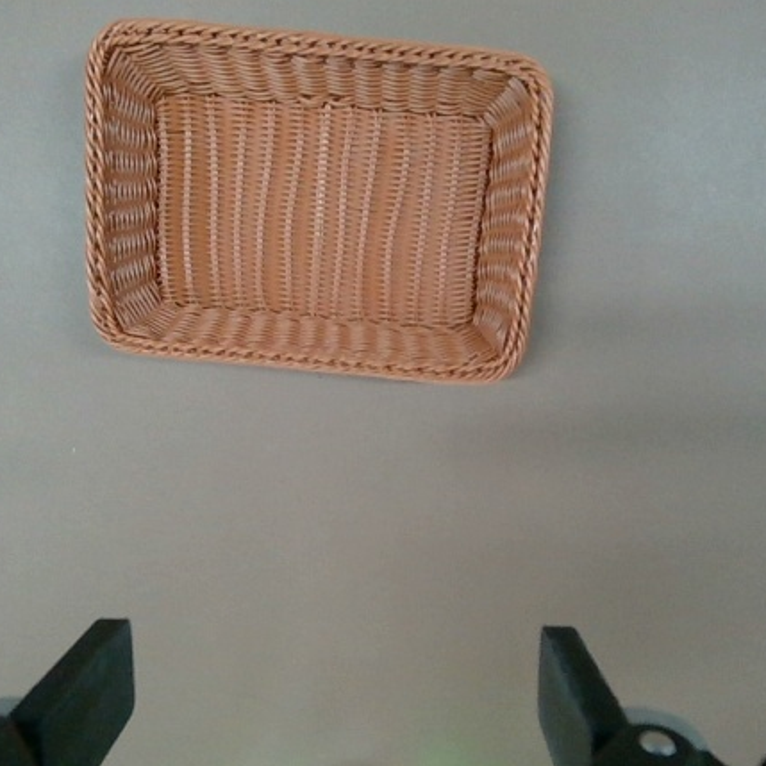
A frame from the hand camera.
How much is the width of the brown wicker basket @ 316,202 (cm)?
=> 34.2 cm
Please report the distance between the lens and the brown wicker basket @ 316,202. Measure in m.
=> 0.577 m
